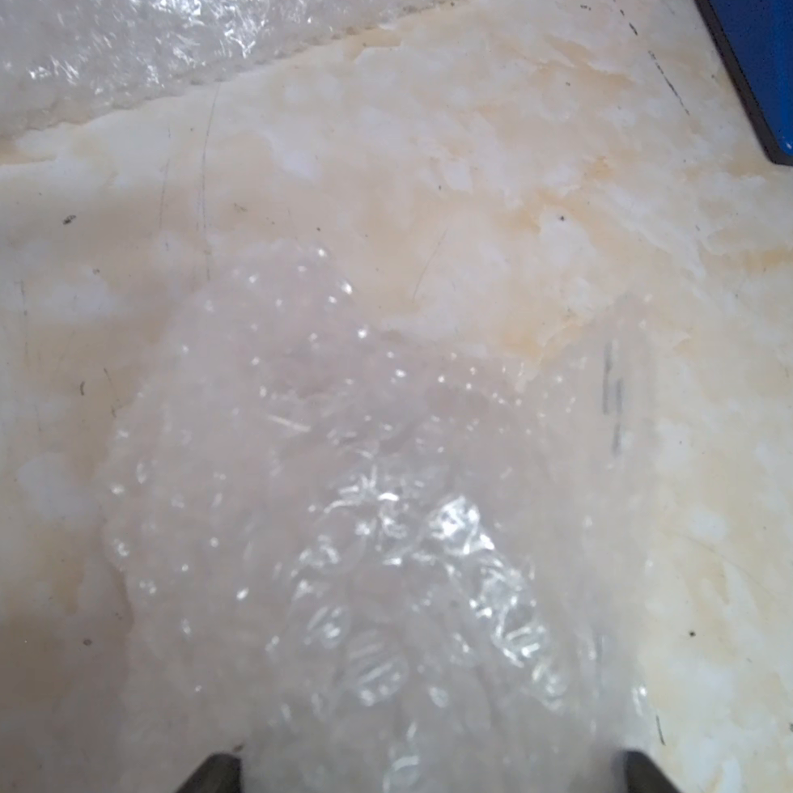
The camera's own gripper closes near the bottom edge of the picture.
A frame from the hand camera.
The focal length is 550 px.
I need to move sideways to line up with the bubble wrap at (33, 77), and the move is 4.5 inches left.
From where the picture was taken, the bubble wrap at (33, 77) is about 6.4 inches away.
From the hand camera's perspective, the bubble wrap at (33, 77) is offset from the gripper centerline by 4.5 inches up.
